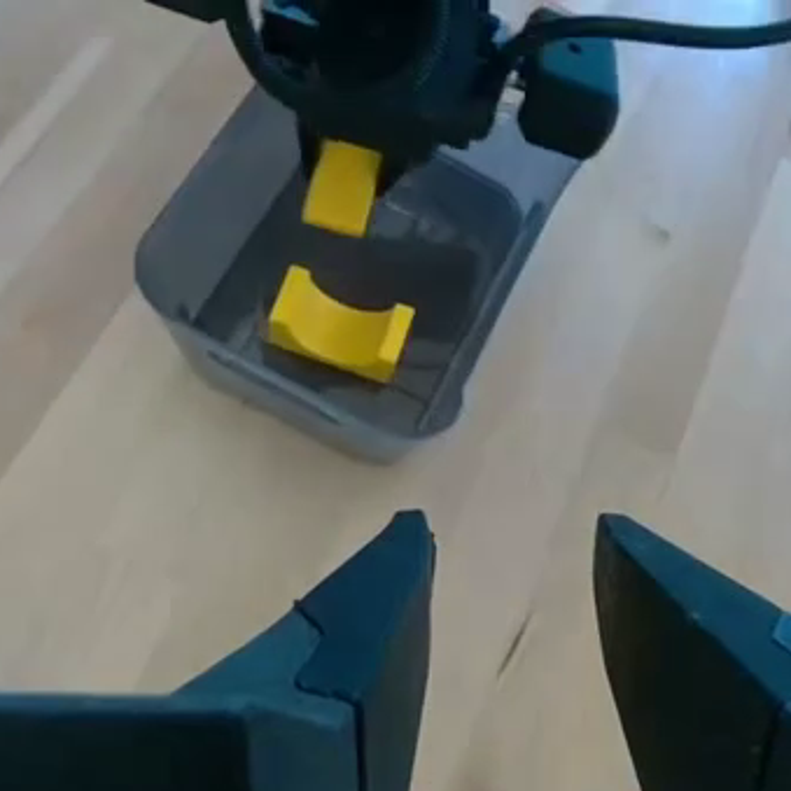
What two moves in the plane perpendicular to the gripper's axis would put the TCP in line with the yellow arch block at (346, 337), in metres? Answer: Left 0.056 m, down 0.029 m
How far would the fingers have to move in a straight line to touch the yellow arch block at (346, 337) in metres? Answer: Roughly 0.272 m
